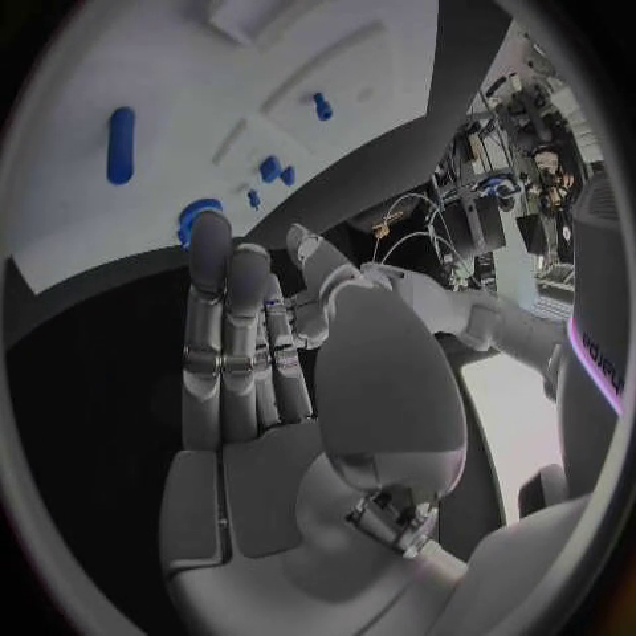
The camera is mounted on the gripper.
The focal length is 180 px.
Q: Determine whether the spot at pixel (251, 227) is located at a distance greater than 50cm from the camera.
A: No
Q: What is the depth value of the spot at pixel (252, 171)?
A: 18.2cm
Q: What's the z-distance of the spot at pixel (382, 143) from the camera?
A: 22.7cm
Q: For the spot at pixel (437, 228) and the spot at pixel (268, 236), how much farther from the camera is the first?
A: 57.2cm
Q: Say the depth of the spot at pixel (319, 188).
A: 33.0cm
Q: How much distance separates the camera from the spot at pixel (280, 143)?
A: 15.7cm
